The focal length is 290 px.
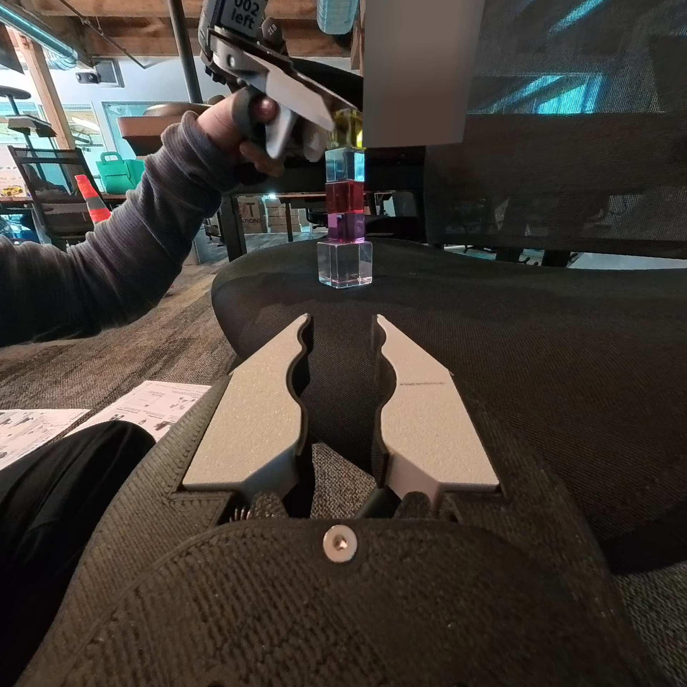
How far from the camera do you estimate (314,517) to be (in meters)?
0.550

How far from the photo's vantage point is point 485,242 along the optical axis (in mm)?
567

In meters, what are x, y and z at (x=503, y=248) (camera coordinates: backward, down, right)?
(-0.568, -0.186, 0.315)

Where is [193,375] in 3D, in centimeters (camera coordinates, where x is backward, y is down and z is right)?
(-102.2, 11.2, -53.1)

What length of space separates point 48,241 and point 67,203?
0.487 m

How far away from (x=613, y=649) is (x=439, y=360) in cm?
12.4

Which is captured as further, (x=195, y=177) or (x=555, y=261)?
(x=555, y=261)

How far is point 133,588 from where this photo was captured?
45 millimetres

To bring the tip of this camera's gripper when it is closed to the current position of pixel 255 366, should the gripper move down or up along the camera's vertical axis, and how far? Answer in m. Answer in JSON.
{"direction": "down", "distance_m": 0.021}

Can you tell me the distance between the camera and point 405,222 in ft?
4.566

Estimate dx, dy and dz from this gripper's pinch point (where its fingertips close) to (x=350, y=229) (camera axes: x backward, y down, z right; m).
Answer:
(-0.099, -0.086, 0.006)

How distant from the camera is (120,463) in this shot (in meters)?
0.401

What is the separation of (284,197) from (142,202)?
2.793 m

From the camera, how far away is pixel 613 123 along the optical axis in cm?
36.8

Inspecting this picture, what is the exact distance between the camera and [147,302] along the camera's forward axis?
0.374 meters

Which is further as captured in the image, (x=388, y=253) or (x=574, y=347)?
(x=388, y=253)

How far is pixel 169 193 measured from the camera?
0.314m

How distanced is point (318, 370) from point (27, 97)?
6205 mm

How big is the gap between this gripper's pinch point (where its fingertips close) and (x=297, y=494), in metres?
0.509

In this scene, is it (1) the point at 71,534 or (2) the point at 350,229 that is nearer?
(2) the point at 350,229

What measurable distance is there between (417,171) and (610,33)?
362 millimetres

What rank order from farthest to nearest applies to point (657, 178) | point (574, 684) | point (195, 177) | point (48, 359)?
point (48, 359)
point (657, 178)
point (195, 177)
point (574, 684)

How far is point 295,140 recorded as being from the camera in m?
0.298

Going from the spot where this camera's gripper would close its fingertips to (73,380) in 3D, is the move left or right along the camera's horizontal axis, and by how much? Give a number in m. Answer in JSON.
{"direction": "left", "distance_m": 0.944}

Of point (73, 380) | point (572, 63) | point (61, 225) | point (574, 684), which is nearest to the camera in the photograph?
point (574, 684)

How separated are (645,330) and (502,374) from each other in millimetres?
99

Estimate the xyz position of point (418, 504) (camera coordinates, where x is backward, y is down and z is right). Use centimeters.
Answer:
(-5.9, 3.3, 1.5)
